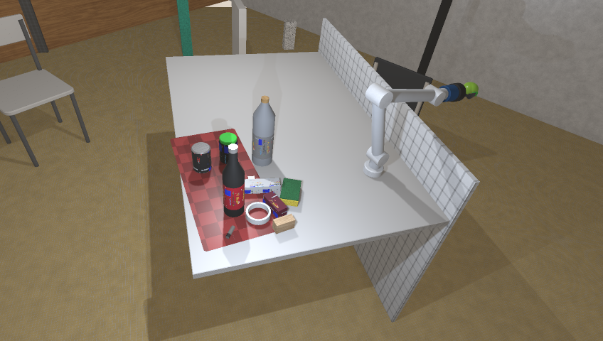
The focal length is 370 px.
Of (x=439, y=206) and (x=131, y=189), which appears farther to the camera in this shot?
(x=131, y=189)

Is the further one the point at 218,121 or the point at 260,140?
the point at 218,121

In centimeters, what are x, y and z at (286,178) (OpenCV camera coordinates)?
(-6.1, 3.3, 146.7)

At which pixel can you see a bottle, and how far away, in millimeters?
[263, 133], 1448 millimeters

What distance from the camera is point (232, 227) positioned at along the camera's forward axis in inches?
50.67

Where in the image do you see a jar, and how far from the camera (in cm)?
(224,145), 147.8 cm

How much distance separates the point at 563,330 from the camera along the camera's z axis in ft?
6.865

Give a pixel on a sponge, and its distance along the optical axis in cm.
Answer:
(290,192), 141.3 cm

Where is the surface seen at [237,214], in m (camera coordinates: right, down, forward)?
(-0.235, 0.162, 1.336)

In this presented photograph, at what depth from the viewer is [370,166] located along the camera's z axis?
1.579m

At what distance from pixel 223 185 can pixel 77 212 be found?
62.61 inches

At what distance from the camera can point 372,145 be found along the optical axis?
58.51 inches

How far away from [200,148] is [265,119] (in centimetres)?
28.0

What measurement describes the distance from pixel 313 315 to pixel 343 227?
85.9 cm

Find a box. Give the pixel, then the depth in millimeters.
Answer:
(275, 204), 1353 millimeters

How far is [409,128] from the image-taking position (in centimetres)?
162.7

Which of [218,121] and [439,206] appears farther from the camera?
[218,121]

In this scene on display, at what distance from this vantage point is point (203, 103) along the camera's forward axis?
186.8 cm

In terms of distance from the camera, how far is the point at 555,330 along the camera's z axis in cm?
208.6

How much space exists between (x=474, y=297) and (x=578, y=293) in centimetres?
71.0

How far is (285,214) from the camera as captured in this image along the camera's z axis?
1.371m
